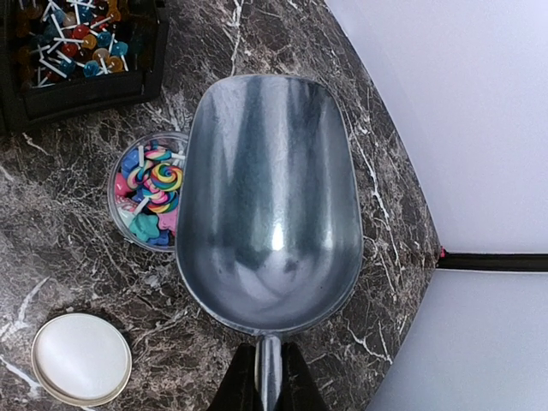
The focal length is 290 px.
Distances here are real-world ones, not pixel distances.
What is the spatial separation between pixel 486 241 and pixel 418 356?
300 millimetres

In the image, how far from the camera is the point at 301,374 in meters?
0.071

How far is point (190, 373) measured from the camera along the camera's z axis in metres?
0.242

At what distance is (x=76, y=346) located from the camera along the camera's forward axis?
18.3cm

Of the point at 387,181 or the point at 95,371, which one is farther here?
the point at 387,181

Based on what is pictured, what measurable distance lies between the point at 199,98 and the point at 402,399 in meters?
0.591

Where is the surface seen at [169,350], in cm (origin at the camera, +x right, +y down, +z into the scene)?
(-8.7, 13.0, 23.3)

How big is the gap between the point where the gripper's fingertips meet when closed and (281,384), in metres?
0.023

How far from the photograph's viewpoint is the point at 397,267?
1.517 feet

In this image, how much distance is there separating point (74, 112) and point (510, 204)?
2.235 ft

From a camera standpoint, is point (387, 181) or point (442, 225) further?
point (442, 225)

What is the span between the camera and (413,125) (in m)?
0.493

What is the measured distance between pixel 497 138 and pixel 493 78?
0.110m

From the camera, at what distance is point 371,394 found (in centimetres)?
41.3

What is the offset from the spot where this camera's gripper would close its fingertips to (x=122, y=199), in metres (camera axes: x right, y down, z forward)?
(-0.102, -0.057, 0.097)

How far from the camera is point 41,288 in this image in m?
0.175

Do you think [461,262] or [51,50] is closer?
[51,50]

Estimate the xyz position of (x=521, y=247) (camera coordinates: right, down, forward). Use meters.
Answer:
(0.562, 0.091, 0.472)

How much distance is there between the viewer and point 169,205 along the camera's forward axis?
0.210 meters

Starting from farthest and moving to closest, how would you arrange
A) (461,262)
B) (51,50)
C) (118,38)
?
(461,262) → (118,38) → (51,50)

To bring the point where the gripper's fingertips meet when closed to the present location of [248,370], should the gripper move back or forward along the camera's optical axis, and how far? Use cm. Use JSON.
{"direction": "back", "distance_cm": 1.9}

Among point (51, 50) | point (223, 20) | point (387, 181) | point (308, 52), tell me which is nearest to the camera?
point (51, 50)

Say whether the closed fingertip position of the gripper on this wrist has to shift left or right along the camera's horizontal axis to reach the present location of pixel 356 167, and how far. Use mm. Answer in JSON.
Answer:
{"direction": "right", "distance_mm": 130}

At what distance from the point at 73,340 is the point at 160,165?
0.159 metres

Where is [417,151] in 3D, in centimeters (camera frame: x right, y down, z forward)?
(30.0, -10.9, 52.3)

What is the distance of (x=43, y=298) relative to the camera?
0.175 metres

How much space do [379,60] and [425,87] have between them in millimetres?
95
